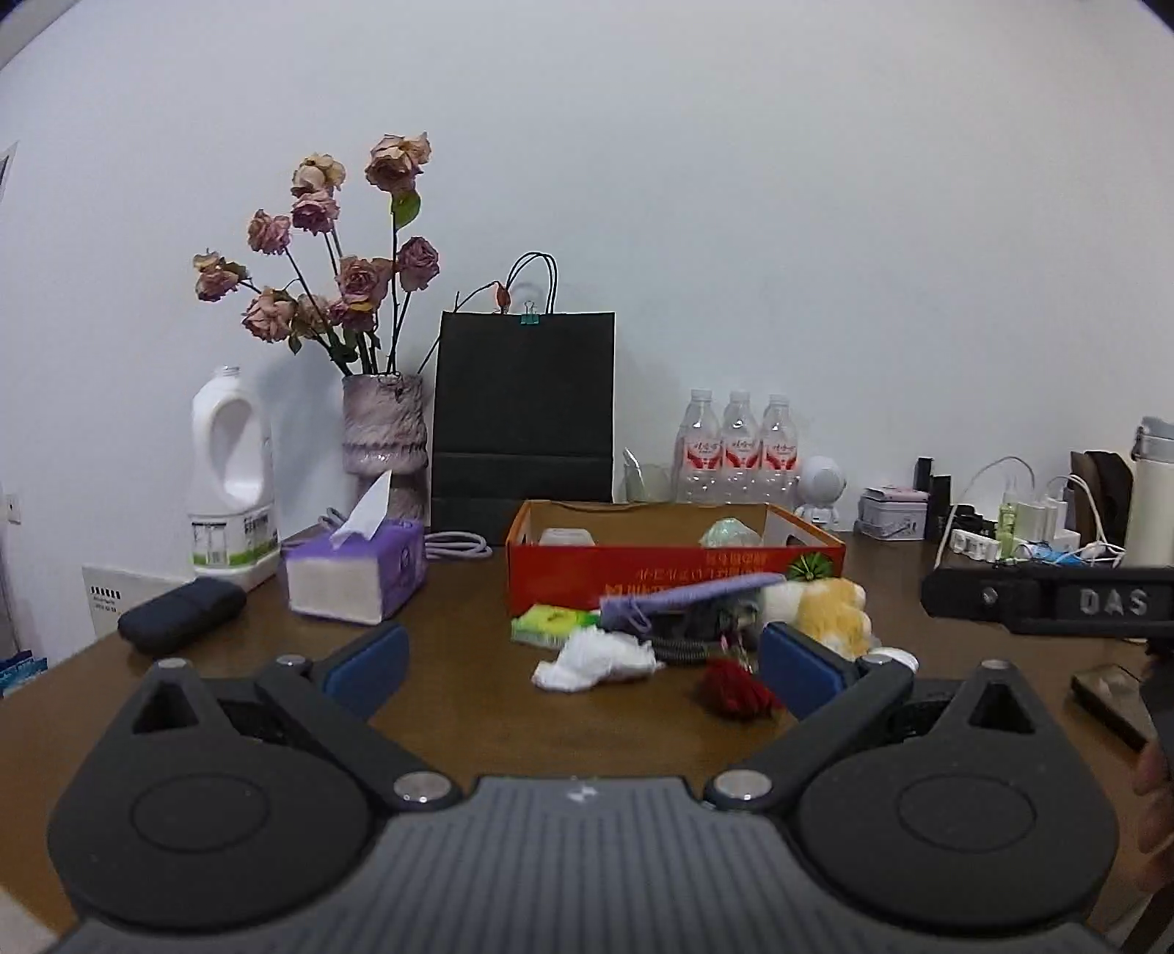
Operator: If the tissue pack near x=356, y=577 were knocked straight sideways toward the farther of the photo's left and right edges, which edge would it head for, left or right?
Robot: right
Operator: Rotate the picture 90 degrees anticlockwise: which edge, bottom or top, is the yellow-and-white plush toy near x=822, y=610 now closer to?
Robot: top
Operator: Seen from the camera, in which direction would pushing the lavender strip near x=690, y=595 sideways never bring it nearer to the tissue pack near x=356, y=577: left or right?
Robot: right
